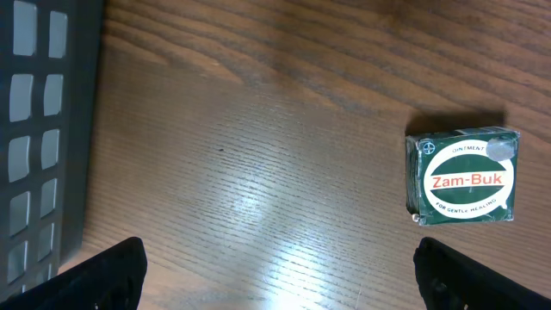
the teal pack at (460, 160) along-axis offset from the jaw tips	9.3 cm.
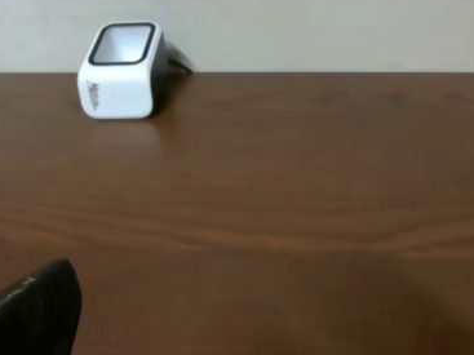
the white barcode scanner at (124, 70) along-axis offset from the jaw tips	39.9 cm.
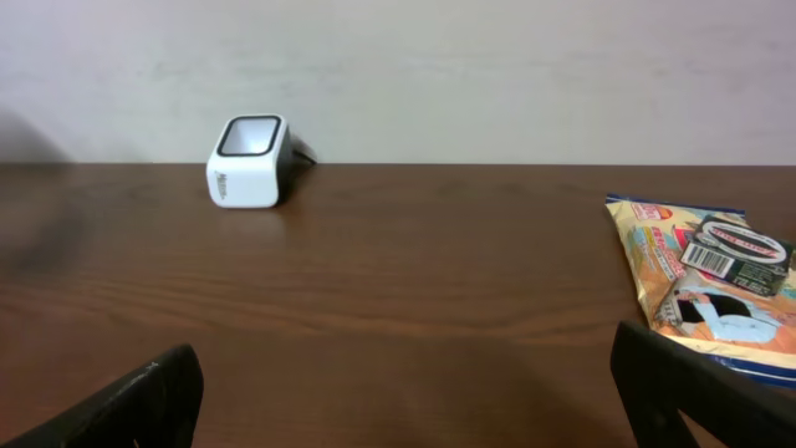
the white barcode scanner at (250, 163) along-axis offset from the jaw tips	39.9 cm.
